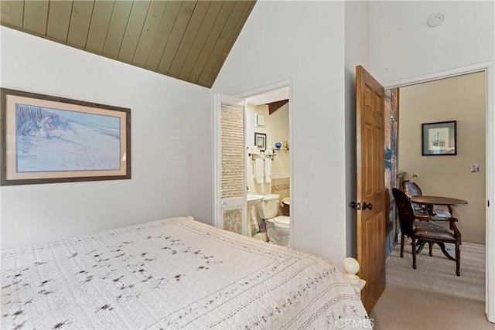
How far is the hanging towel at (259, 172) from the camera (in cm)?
369.9
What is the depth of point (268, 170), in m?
3.82
